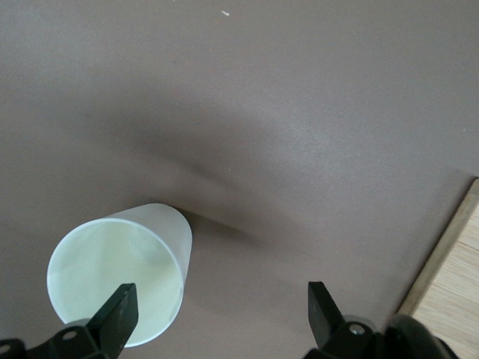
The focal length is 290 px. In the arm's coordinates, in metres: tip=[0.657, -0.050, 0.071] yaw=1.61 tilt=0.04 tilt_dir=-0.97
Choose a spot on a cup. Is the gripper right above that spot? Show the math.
Cup: at (138, 246)
Going straight down, the gripper lands at: (229, 242)
Offset right in the picture ≈ -0.074 m
Offset up in the picture ≈ -0.002 m
Picture right, in the arm's axes = (cos(yaw), sin(yaw)) = (cos(1.61), sin(1.61)) = (-0.039, 0.999)
Picture up, in the arm's axes = (-sin(yaw), cos(yaw)) = (-0.999, -0.039)
Move = offset right × picture right + offset up × picture up = -0.074 × (-0.039, 0.999) + (-0.002) × (-0.999, -0.039) = (0.005, -0.074) m
New position = tip + move = (0.657, -0.050) + (0.005, -0.074) = (0.662, -0.124) m
Distance to move = √(0.005² + (-0.074)²) = 0.074 m
Lined up (within 0.02 m)? 0.074 ≥ 0.02, so no
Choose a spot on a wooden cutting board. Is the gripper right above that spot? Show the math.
Wooden cutting board: at (441, 299)
Going straight down, the gripper lands at: (229, 242)
Offset right in the picture ≈ 0.165 m
Offset up in the picture ≈ -0.042 m
Picture right, in the arm's axes = (cos(yaw), sin(yaw)) = (cos(1.61), sin(1.61)) = (-0.039, 0.999)
Picture up, in the arm's axes = (-sin(yaw), cos(yaw)) = (-0.999, -0.039)
Move = offset right × picture right + offset up × picture up = 0.165 × (-0.039, 0.999) + (-0.042) × (-0.999, -0.039) = (0.036, 0.166) m
New position = tip + move = (0.657, -0.050) + (0.036, 0.166) = (0.693, 0.116) m
Distance to move = √(0.036² + 0.166²) = 0.170 m
Lined up (within 0.02 m)? 0.170 ≥ 0.02, so no
